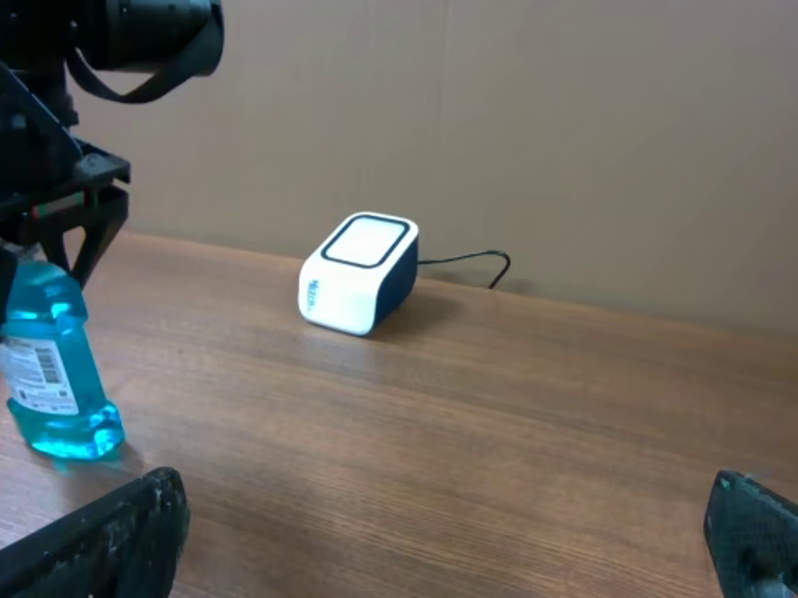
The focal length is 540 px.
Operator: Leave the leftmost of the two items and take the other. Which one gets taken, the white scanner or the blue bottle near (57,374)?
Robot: The white scanner.
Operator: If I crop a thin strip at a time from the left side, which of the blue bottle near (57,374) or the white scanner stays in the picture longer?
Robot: The white scanner.
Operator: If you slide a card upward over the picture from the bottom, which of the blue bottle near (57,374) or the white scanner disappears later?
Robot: The white scanner.
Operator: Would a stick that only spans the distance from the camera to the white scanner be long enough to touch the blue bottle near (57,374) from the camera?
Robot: Yes.
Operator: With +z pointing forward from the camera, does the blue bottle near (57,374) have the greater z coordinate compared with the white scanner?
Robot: No.
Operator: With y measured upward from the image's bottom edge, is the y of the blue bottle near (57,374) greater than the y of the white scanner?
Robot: No.
